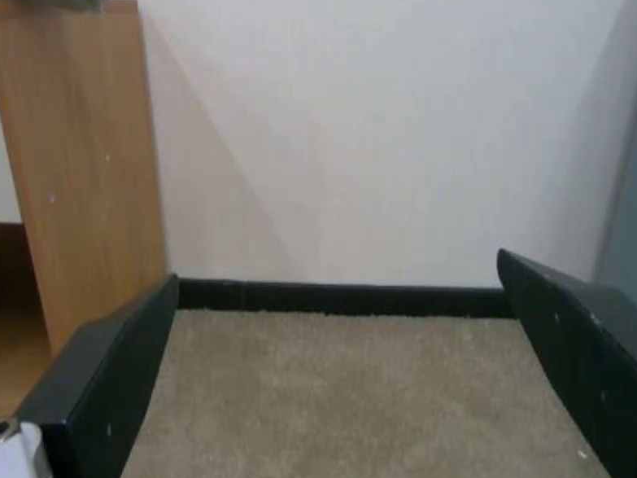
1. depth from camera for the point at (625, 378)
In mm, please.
78 millimetres
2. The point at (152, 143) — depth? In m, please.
0.697 metres
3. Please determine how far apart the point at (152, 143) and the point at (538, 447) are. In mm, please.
730 millimetres
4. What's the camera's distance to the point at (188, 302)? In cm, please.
80.3 centimetres
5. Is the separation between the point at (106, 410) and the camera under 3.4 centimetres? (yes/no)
No
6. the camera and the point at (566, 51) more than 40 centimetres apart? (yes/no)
Yes
